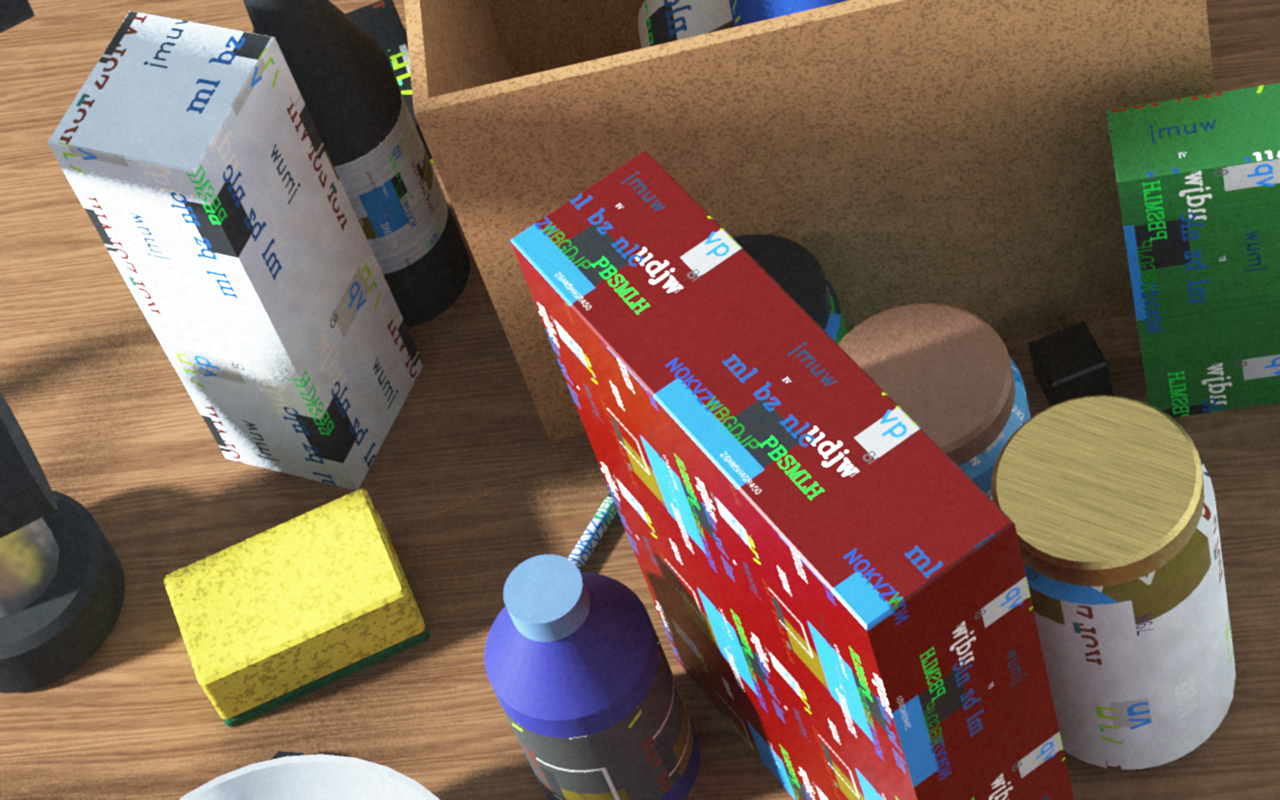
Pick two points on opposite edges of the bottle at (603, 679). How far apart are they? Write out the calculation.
True span: about 6.4 cm
Edges: (508, 719), (664, 655)
Span in pixels = sqrt((664 - 508)^2 + (719 - 655)^2) = 169 px
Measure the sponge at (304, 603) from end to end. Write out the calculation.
True span: about 9.5 cm
Edges: (189, 655), (400, 562)
Span in pixels = sqrt((400 - 189)^2 + (655 - 562)^2) = 231 px
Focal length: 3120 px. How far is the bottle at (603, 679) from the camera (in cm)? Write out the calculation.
Depth = focal length * true span / span in pixels = 3120 * 6.4 / 169 = 118.2 cm
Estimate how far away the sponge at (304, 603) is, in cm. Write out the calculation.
Depth = focal length * true span / span in pixels = 3120 * 9.5 / 231 = 128.3 cm
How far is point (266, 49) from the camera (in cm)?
121.7
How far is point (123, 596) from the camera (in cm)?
134.9
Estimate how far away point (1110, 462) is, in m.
1.110
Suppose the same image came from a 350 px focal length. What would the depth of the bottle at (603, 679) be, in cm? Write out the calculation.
Depth = focal length * true span / span in pixels = 350 * 6.4 / 169 = 13.3 cm
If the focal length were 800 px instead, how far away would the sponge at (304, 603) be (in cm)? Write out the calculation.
Depth = focal length * true span / span in pixels = 800 * 9.5 / 231 = 32.9 cm
